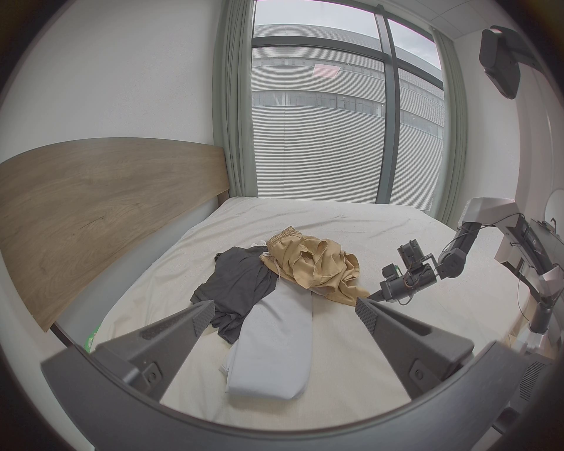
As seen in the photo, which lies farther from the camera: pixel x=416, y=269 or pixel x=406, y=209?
pixel x=406, y=209

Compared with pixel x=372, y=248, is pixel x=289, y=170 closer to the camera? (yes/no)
no

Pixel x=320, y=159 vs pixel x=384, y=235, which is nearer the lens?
pixel x=384, y=235

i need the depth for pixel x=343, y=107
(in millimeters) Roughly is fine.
1185 mm

